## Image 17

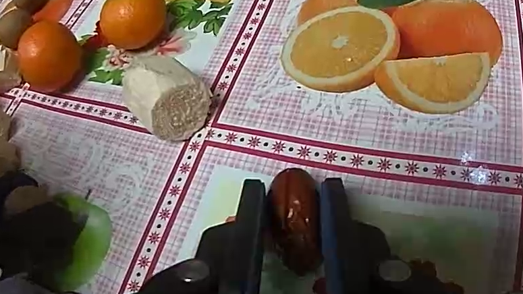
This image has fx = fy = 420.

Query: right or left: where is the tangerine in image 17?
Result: Left
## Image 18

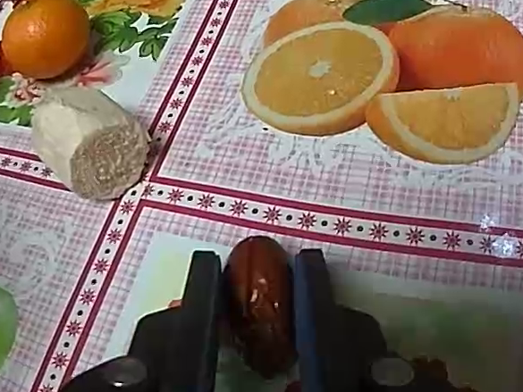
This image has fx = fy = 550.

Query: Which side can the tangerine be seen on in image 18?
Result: Left
